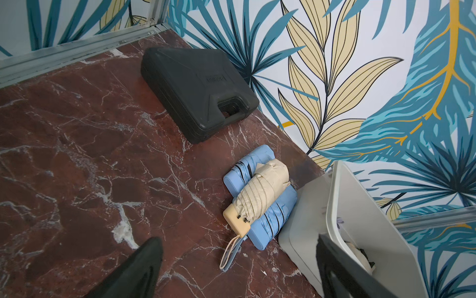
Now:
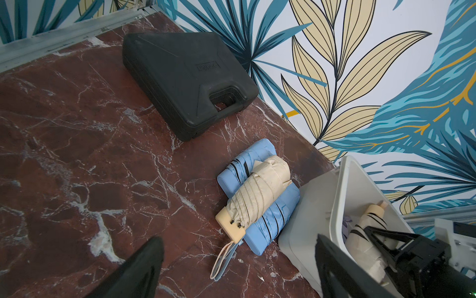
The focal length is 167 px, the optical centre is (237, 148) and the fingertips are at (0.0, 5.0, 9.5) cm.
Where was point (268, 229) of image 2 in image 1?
[270, 226]
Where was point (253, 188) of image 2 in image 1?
[257, 186]
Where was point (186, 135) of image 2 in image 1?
[197, 138]
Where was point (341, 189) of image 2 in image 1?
[334, 190]
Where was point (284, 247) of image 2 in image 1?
[284, 243]
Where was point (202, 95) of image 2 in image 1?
[212, 103]
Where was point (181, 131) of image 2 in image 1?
[192, 134]
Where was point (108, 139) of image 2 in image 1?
[128, 138]
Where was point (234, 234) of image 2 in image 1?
[241, 228]
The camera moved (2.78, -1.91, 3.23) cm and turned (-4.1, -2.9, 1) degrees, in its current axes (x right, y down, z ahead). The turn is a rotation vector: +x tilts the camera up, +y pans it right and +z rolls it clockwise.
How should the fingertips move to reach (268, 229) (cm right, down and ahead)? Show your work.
In image 1: (270, 226)
Lens distortion: small
Without the rotation = (270, 226) rotated by (4.1, 2.9, -1) degrees = (279, 212)
Parallax in y = 212 − 229 = -17 px
Pixels from centre = 212 − 148 = 64 px
Depth = (focal length × move down − pixels from centre × move ahead) / parallax = (167 × (-1.91) − 64 × 3.23) / (-17) = (-318.97 − 206.72) / (-17) = -525.69 / (-17) = 30.9 cm
Right of the camera ≈ 5.7 cm
Down from the camera ≈ 14.1 cm
Offset = (right, down, depth) − fingertips = (5.7, 14.1, 30.9) − (0.0, 5.0, 9.5) = (5.7, 9.1, 21.4) cm
Between the fingers? no
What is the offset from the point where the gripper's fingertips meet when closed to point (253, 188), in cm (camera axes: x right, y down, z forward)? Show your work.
In image 1: (257, 186)
Lens distortion: small, but non-square pixels can throw off triangulation
Estimated depth ≈ 29.4 cm
Right of the camera ≈ 2.8 cm
Down from the camera ≈ 6.6 cm
Offset = (right, down, depth) − fingertips = (2.8, 6.6, 29.4) − (0.0, 5.0, 9.5) = (2.8, 1.6, 19.9) cm
Between the fingers? no
